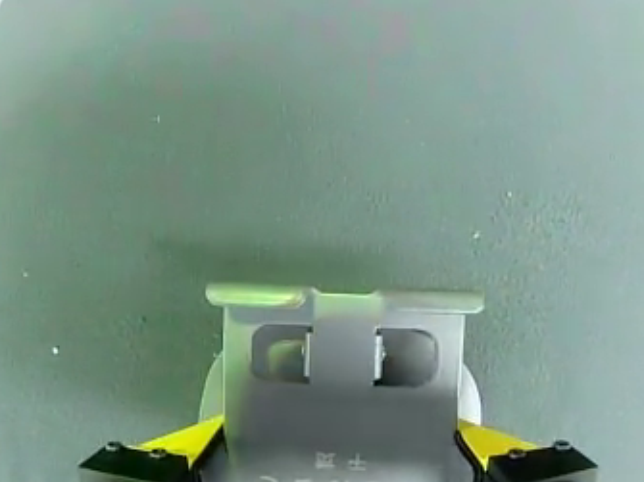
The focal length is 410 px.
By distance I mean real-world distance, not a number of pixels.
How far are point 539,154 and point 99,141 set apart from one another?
0.168 m

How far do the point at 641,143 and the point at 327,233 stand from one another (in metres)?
0.147

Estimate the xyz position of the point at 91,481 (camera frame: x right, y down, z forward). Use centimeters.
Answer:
(-4.7, 4.7, 6.1)

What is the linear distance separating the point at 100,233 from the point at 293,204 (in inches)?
2.84

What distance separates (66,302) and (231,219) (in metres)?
0.073

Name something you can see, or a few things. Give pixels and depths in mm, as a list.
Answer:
- silver sheet-metal phone stand (337, 429): 91 mm

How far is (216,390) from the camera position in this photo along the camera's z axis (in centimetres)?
11.2

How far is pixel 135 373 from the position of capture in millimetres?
129

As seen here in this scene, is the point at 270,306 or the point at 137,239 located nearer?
the point at 270,306

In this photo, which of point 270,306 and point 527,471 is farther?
point 270,306

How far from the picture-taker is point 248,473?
9.2cm

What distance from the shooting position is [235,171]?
0.136m

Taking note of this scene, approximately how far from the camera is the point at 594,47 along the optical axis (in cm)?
14.1

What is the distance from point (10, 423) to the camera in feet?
0.416

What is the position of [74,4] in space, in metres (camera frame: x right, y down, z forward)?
(-0.120, -0.116, 0.144)

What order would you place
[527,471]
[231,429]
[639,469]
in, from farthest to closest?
1. [639,469]
2. [231,429]
3. [527,471]

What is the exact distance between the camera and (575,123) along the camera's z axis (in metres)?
0.137

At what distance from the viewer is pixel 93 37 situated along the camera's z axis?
14.2cm
